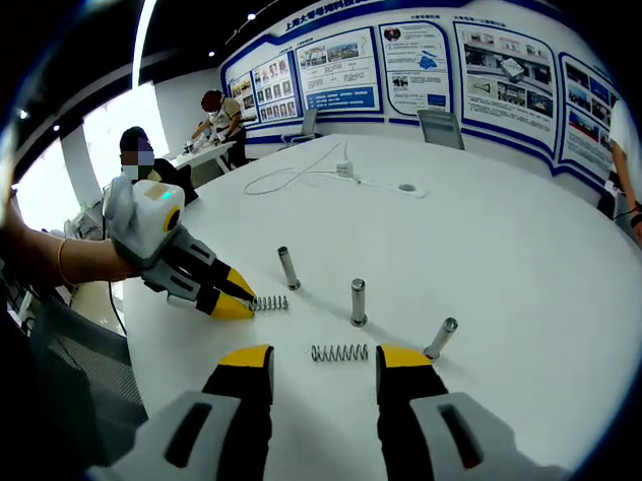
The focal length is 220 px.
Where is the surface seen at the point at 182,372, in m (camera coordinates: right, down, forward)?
(-0.157, 0.146, 0.167)

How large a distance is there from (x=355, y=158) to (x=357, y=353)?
644 mm

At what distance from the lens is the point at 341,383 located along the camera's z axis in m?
0.157

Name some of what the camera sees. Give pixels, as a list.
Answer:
- ceiling strip [142, 28]

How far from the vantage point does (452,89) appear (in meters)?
1.293

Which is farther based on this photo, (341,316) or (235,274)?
(235,274)

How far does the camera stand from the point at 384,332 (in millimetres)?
192

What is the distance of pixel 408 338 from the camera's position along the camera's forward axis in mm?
181

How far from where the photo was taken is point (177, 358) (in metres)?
0.181

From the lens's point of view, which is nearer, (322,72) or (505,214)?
(505,214)

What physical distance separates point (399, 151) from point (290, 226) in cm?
59.4

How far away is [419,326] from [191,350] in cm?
25.6

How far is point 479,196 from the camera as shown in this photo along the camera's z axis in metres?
0.393

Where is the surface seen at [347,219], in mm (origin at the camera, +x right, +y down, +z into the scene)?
(47, -36, 370)

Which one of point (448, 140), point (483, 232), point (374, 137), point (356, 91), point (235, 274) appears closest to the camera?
point (235, 274)

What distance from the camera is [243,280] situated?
0.795 feet

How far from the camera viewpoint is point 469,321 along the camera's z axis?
0.177 m

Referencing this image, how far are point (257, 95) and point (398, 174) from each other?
3683 mm
